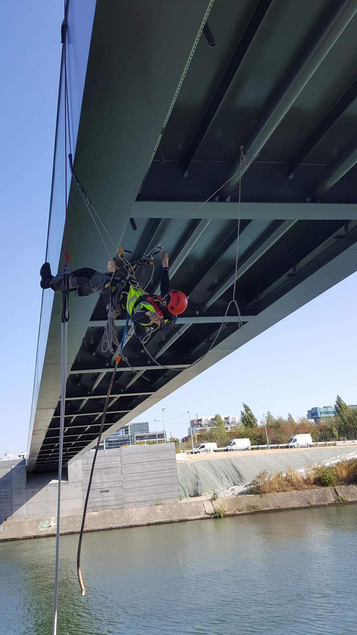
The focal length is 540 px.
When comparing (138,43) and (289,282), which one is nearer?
(138,43)

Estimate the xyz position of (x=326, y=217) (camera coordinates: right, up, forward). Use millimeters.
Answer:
(1897, 1281, 6894)

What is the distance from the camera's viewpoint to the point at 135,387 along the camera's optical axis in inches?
667

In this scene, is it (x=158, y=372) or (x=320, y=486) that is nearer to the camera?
(x=158, y=372)

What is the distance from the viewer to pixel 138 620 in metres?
13.2

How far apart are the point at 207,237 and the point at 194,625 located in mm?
8885

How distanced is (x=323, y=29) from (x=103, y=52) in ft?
6.35

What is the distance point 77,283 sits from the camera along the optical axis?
5.29 meters

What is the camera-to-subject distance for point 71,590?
18.5 m

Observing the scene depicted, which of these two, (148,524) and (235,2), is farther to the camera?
(148,524)

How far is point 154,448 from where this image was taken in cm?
3848

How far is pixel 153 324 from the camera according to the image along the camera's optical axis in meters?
5.04

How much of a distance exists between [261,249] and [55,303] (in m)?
3.22

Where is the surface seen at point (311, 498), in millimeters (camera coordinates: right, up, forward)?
(8549, -11555, 35634)

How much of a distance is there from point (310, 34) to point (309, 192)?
236 cm

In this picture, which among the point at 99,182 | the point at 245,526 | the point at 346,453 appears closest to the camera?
the point at 99,182

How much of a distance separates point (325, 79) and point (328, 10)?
3.52 feet

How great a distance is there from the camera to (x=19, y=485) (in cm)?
3579

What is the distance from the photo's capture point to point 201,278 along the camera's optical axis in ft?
31.8

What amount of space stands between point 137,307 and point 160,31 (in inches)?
91.4

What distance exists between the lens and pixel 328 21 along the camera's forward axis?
425 centimetres

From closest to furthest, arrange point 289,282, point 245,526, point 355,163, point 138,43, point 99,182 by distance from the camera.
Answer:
point 138,43 < point 99,182 < point 355,163 < point 289,282 < point 245,526

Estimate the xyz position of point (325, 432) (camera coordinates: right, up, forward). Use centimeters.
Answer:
(2057, -1600, 7712)
